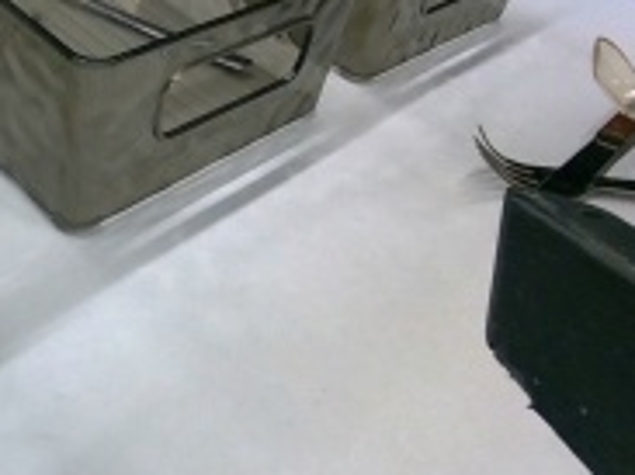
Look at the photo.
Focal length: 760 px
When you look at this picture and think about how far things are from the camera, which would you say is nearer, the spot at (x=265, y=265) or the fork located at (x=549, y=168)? The spot at (x=265, y=265).
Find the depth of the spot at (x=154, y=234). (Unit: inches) 11.0 inches.
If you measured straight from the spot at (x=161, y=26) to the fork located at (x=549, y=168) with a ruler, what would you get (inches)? 7.9 inches.
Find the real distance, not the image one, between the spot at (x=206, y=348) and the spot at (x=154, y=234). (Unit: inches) 2.1 inches.
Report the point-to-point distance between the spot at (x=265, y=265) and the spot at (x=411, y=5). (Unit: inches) 6.5 inches.
